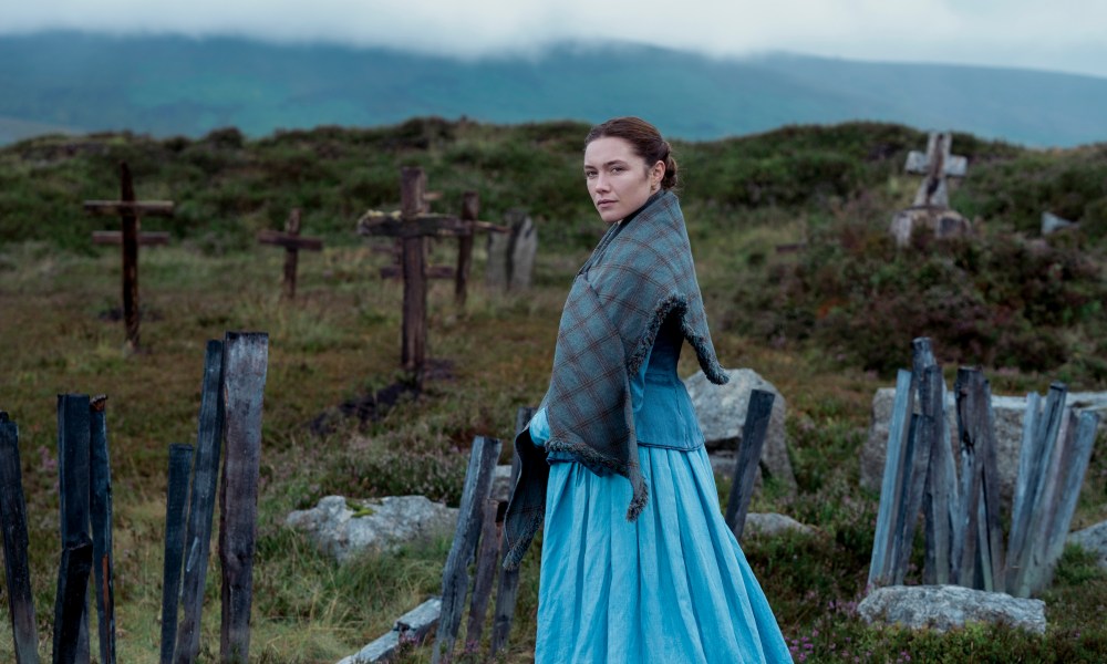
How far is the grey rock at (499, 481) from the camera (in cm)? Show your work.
Endpoints: (504, 465), (499, 502)
True size ≈ 24.6 cm
Size in the image = √((504 − 499)² + (502 − 465)²) = 37 px
Focal length ≈ 960 px
Distance = focal length × true size / size in the image = 960 × 24.6 / 37 = 638.3 cm
